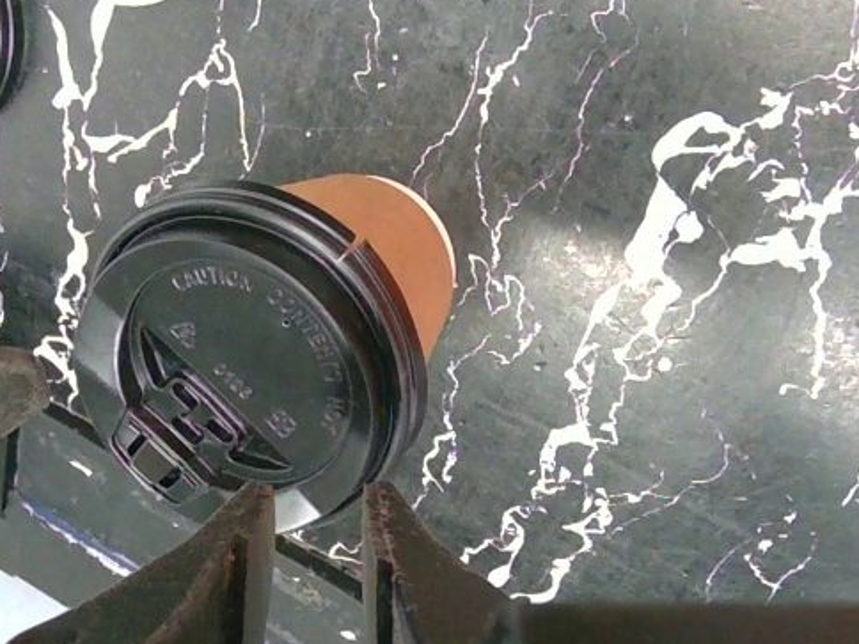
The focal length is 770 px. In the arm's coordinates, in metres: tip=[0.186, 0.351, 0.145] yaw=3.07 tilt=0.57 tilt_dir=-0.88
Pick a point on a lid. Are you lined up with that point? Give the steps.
Lid: at (247, 355)
Where the gripper would land: (369, 430)
Offset right in the image: about -0.029 m
Offset up in the image: about 0.014 m
Image right, in the arm's axes = (cos(yaw), sin(yaw)) = (cos(3.07), sin(3.07)) = (-0.997, 0.072)
Image up, in the arm's axes = (-sin(yaw), cos(yaw)) = (-0.072, -0.997)
Move = offset right * image right + offset up * image up = -0.029 * (-0.997, 0.072) + 0.014 * (-0.072, -0.997) = (0.028, -0.016) m
Goal = tip + move = (0.186, 0.351) + (0.028, -0.016) = (0.214, 0.335) m
Distance to move = sqrt(0.028^2 + (-0.016)^2) = 0.032 m
Lined up (within 0.02 m)? 0.032 >= 0.02, so no
